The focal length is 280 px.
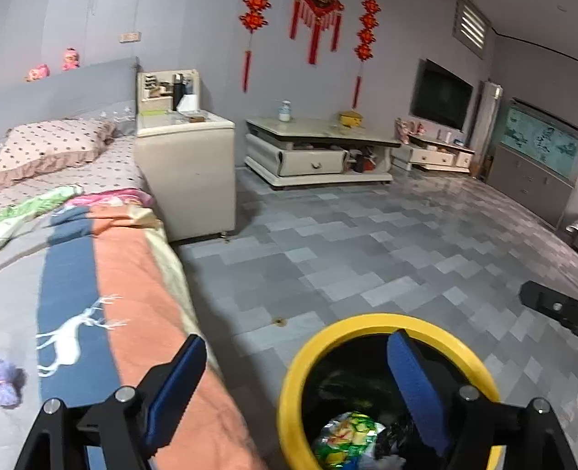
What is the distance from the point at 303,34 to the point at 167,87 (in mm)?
1354

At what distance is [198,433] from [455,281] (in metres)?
1.562

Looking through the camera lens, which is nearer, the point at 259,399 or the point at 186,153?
the point at 259,399

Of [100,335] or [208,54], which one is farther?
[208,54]

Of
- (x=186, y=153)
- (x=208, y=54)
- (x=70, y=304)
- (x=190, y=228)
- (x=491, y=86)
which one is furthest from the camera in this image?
(x=491, y=86)

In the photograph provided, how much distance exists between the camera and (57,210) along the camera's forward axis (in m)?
0.581

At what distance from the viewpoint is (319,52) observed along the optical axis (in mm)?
2311

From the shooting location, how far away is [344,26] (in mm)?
2241

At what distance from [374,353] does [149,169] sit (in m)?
1.136

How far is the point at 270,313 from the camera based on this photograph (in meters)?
1.060

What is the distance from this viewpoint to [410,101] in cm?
316.7

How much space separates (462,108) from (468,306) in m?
3.975

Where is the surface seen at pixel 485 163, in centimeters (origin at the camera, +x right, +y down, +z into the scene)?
(344.4, -136.5, 398.9)

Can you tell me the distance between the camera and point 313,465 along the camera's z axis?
185 mm

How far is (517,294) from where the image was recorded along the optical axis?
53.06 inches

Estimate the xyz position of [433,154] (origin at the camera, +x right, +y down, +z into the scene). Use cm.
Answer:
(198.2, -116.1, 342.5)

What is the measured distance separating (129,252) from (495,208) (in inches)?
148.02

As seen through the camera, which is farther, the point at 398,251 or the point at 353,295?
the point at 398,251

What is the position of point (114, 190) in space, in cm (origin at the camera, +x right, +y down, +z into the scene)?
(-59.8, -16.6, 82.4)

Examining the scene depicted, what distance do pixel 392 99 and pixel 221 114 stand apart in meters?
2.096

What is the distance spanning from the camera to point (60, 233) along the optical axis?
488 millimetres

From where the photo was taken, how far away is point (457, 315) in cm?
114.3

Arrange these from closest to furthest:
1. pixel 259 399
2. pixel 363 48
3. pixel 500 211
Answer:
pixel 259 399 → pixel 363 48 → pixel 500 211
